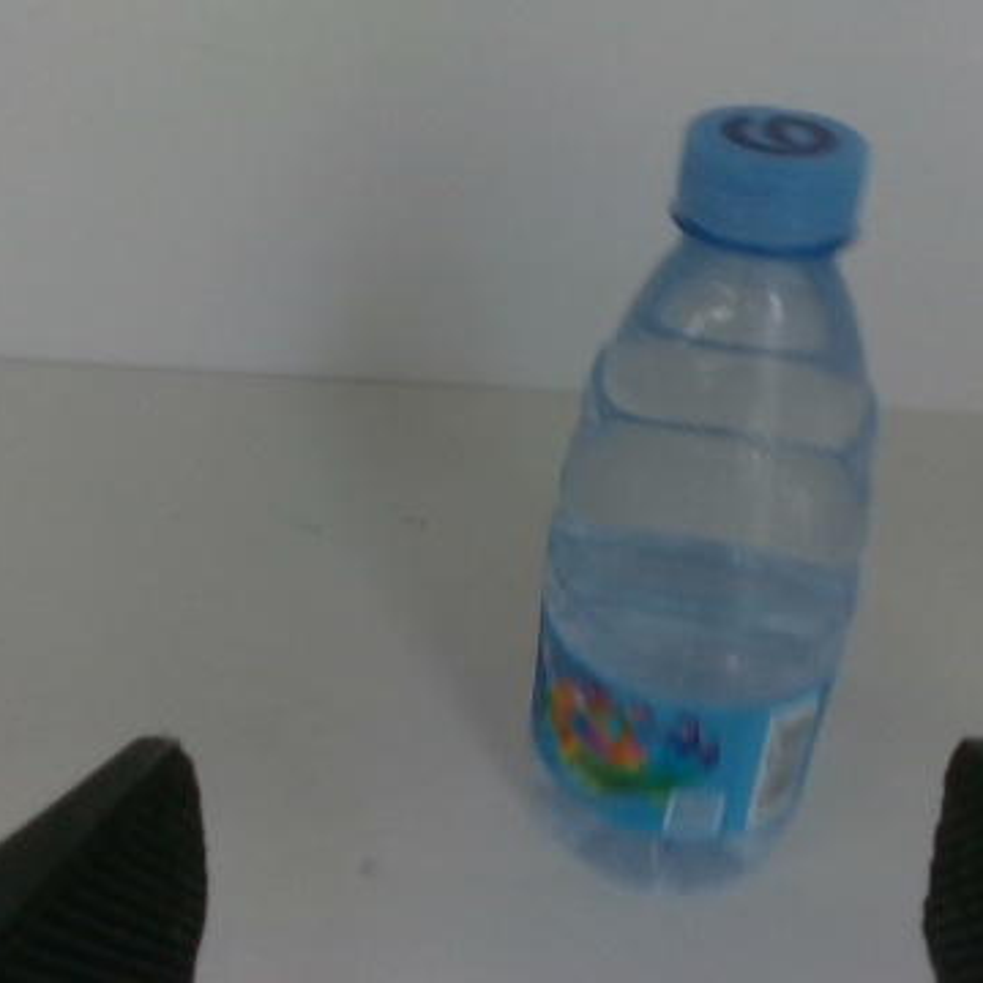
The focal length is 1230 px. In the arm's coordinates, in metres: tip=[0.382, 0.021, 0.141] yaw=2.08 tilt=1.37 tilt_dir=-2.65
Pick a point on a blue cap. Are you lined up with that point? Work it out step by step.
Blue cap: pixel (771, 176)
Spot straight below the gripper: below the image
Error right in the image ≈ 0.033 m
Error up in the image ≈ 0.111 m
Image right, in the arm's axes = (cos(yaw), sin(yaw)) = (cos(2.08), sin(2.08)) = (-0.487, 0.873)
Image up, in the arm's axes = (-sin(yaw), cos(yaw)) = (-0.873, -0.487)
Move = error right · image right + error up · image up = 0.033 · (-0.487, 0.873) + 0.111 · (-0.873, -0.487) = (-0.113, -0.025) m
Target = tip + move = (0.382, 0.021) + (-0.113, -0.025) = (0.269, -0.004) m
Length of the move = √((-0.113)² + (-0.025)²) = 0.116 m
Lined up (within 0.02 m)? 0.116 ≥ 0.02, so no
